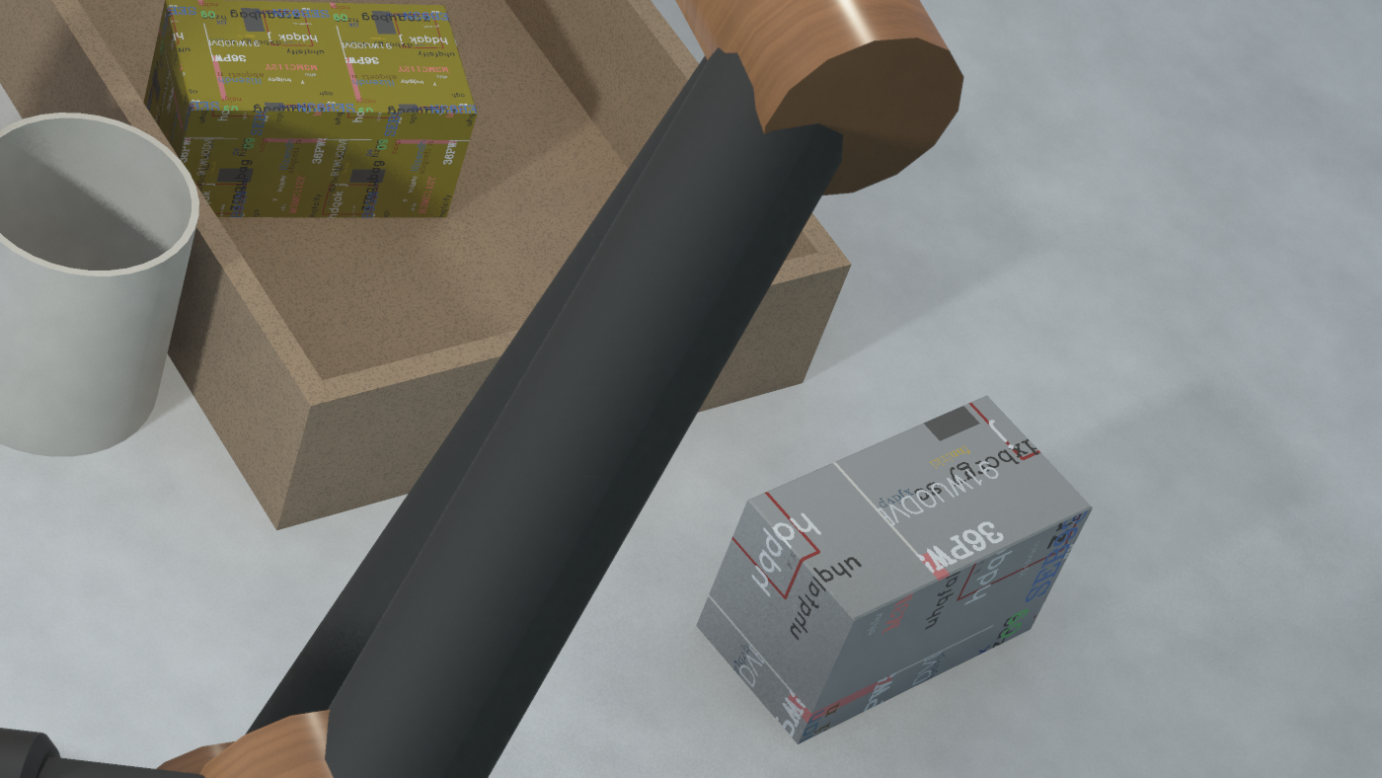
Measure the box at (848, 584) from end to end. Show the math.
Actual span ≈ 15.7 cm
Edge pixels: (717, 649), (1065, 477)
Span in pixels = √((1065 - 717)² + (649 - 477)²) = 388 px
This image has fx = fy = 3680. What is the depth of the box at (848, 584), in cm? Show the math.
Distance from the camera = focal length · actual span / span in pixels = 3680 · 15.7 / 388 = 148.9 cm
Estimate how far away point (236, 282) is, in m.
1.45
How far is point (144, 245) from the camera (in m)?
1.49
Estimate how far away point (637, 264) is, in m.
0.89
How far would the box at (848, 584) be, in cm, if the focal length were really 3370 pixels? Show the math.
Distance from the camera = focal length · actual span / span in pixels = 3370 · 15.7 / 388 = 136.4 cm
